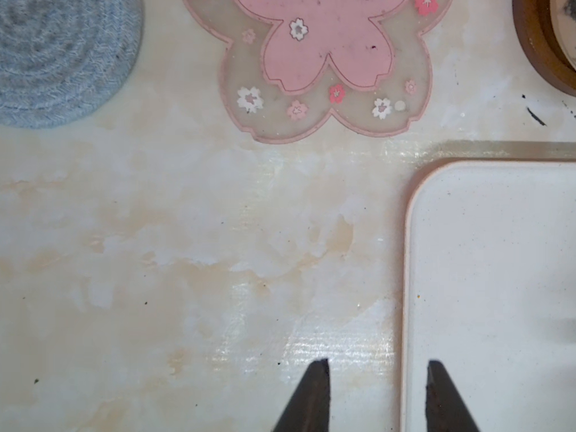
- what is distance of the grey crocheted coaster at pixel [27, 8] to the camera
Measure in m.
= 0.218
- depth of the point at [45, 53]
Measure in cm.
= 22.2
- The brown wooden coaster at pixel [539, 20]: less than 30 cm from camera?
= Yes
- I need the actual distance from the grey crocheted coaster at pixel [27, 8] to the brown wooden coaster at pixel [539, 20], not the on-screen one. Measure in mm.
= 273
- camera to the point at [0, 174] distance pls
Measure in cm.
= 24.2
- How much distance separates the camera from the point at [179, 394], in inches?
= 10.1
